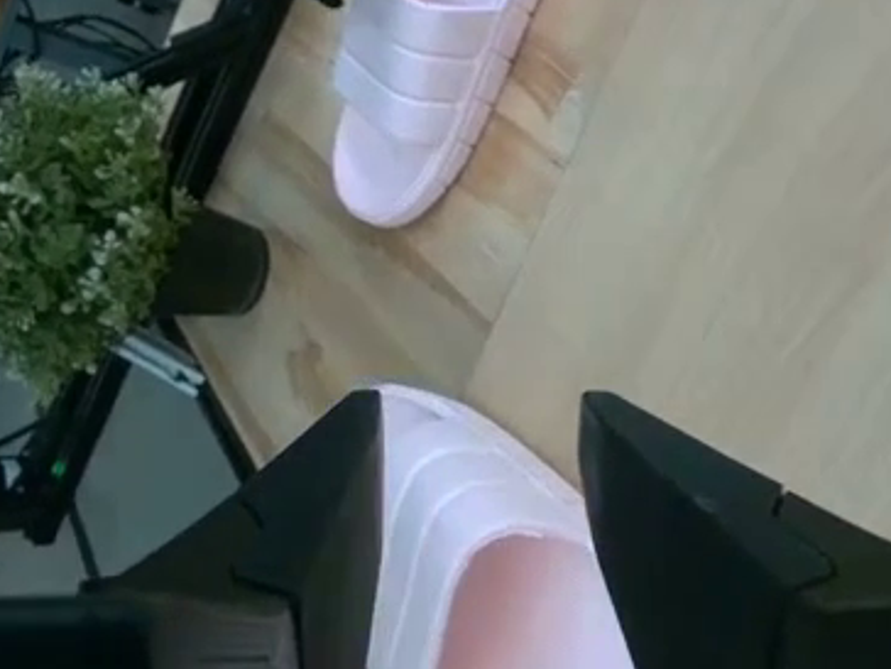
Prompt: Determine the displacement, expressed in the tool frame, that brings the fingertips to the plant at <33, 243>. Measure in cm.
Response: 21.2 to the left; 6.8 down; 29.4 forward

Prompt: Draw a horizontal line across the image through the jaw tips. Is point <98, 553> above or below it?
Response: Below

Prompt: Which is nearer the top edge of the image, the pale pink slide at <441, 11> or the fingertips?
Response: The pale pink slide at <441, 11>

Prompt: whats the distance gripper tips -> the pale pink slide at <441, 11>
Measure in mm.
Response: 303

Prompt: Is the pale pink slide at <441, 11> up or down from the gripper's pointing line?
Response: up

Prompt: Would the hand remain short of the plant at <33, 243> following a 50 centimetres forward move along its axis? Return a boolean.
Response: False

